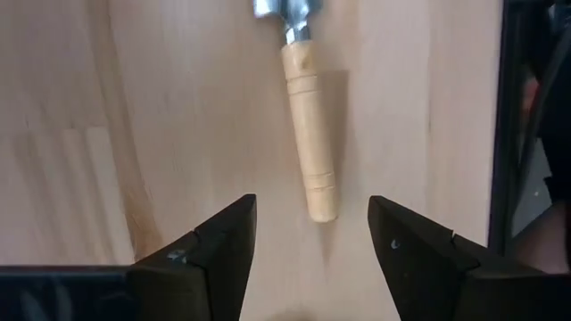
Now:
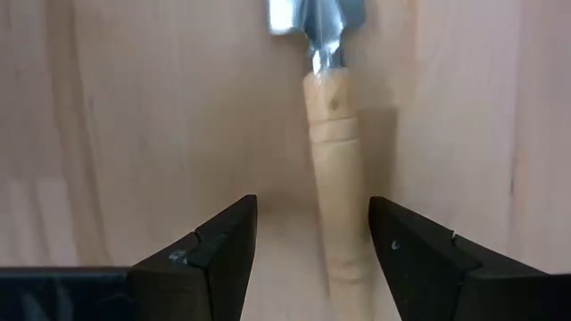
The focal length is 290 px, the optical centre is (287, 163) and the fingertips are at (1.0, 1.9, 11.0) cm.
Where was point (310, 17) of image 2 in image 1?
[284, 3]
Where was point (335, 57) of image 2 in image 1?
[304, 33]
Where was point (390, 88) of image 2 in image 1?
[342, 56]
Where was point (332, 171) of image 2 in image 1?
[305, 114]
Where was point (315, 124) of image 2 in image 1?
[291, 80]
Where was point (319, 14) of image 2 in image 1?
[291, 1]
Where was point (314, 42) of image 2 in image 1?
[288, 21]
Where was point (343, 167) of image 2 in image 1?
[312, 110]
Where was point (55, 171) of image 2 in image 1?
[99, 120]
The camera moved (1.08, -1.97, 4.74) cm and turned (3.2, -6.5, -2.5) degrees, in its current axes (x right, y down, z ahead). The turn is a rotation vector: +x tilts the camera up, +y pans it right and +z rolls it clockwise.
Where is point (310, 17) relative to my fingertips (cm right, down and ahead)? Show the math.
Same point in image 1: (284, 3)
Lens distortion: small
Corrected for the turn = (284, 3) rotated by (-3.2, 6.5, 2.5) degrees = (323, 23)
Shift in x = 323 − 310 = 13 px
Pixels from centre = 323 − 287 = 36 px
Depth = (focal length × move right − pixels from centre × move ahead) ÷ shift = (290 × 1.08 − 36 × 4.74) ÷ 13 = (313.2 − 170.64) ÷ 13 = 142.56 ÷ 13 = 11.0 cm
Right of the camera = (x − centre x) × depth ÷ focal length = (310 − 287) × 11.0 ÷ 290 = 0.9 cm
Down from the camera = (y − centre y) × depth ÷ focal length = (17 − 163) × 11.0 ÷ 290 = -5.5 cm
From the fingertips = (right, down, depth) − fingertips = (0.9, -5.5, 11.0) − (1.0, 1.9, 11.0) = (-0.1, -7.4, 0.0) cm
Between the fingers? no
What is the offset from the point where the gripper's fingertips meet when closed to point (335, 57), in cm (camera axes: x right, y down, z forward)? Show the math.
Same point in image 1: (304, 33)
Lens distortion: small
Corrected for the turn = (304, 33) rotated by (-3.2, 6.5, 2.5) degrees = (342, 52)
Shift in x = 342 − 335 = 7 px, too small to triangulate
Depth ≈ 10.7 cm
Right of the camera = (x − centre x) × depth ÷ focal length = (335 − 287) × 10.7 ÷ 290 = 1.8 cm
Down from the camera = (y − centre y) × depth ÷ focal length = (57 − 163) × 10.7 ÷ 290 = -3.9 cm
From the fingertips = (right, down, depth) − fingertips = (1.8, -3.9, 10.7) − (1.0, 1.9, 11.0) = (0.8, -5.8, -0.3) cm
Between the fingers? no
